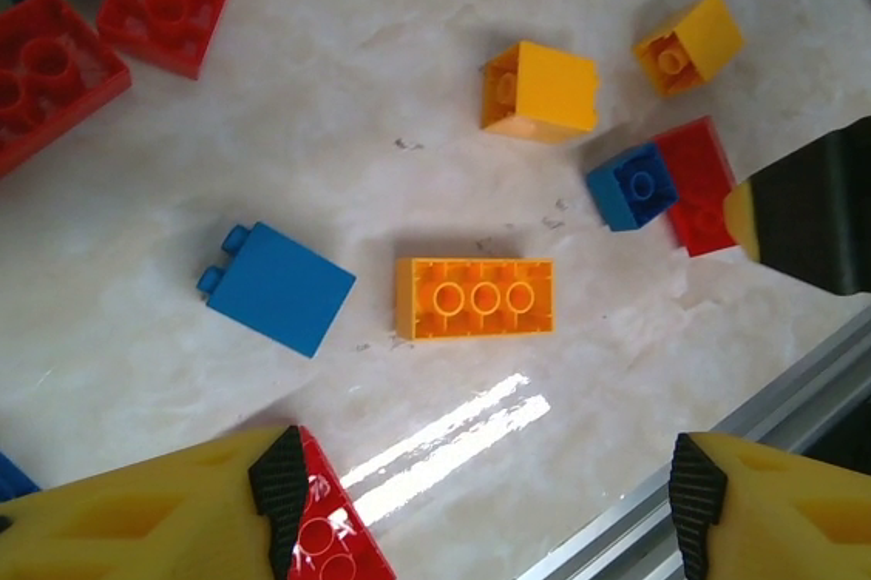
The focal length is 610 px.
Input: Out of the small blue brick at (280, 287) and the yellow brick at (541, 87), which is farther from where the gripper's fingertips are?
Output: the yellow brick
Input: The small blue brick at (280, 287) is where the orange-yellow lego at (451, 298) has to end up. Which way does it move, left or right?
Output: left
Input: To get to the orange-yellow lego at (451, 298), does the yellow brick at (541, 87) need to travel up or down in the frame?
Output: down
